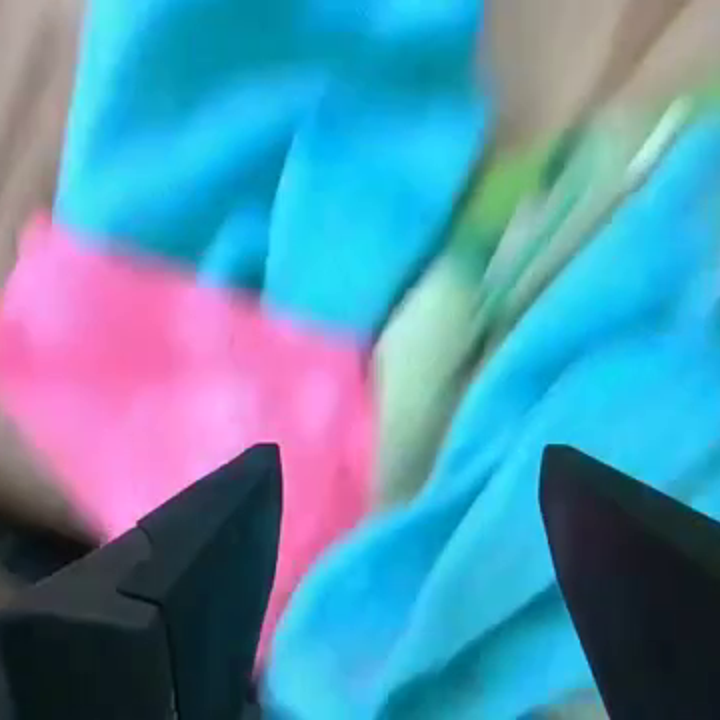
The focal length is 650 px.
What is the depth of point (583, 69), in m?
0.260
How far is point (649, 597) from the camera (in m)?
0.075
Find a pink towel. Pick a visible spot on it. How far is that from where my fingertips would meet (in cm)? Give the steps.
Where the fingertips would meet: pixel (420, 478), depth ≈ 11.0 cm
Pink towel: pixel (185, 391), depth ≈ 21.3 cm
Ahead = object depth − fingertip depth = 21.3 − 11.0 = 10.3 cm
Right of the fingertips ≈ -6.8 cm
Down from the fingertips ≈ -1.1 cm
Total distance = √(ahead² + right² + down²) = √(10.3² + (-6.8)² + (-1.1)²) = 12.4 cm
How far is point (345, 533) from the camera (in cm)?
23.5
